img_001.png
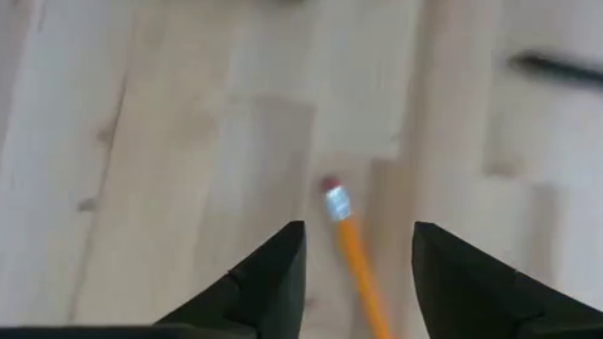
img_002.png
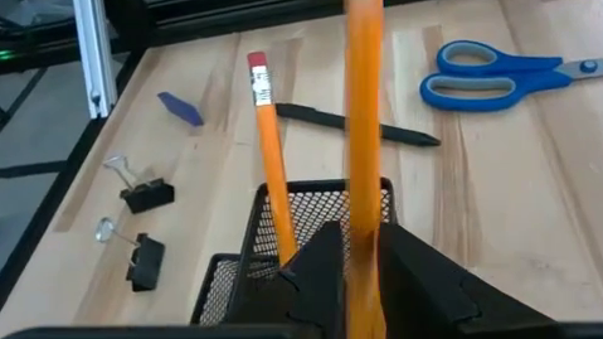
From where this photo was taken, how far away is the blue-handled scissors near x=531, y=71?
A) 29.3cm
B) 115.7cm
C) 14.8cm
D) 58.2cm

A) 29.3cm

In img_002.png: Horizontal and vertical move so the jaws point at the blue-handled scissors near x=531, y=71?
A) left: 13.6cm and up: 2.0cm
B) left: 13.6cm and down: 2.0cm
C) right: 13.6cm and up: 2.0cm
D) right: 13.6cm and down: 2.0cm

C) right: 13.6cm and up: 2.0cm

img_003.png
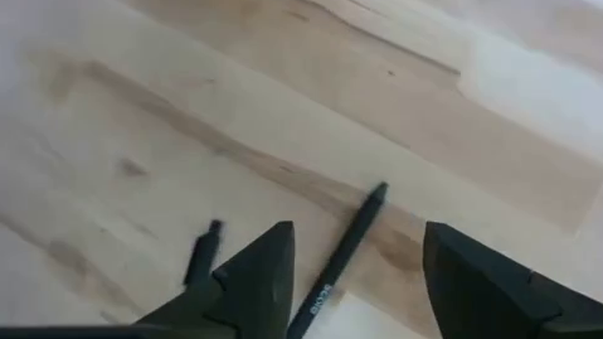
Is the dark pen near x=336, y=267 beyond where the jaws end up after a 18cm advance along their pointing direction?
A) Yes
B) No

B) No

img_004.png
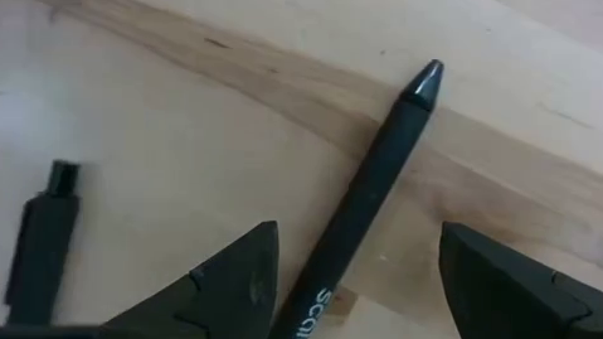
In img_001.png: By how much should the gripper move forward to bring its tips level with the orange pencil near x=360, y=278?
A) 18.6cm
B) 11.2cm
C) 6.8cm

C) 6.8cm

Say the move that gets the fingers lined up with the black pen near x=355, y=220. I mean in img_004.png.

Left: 0.3cm and up: 0.6cm

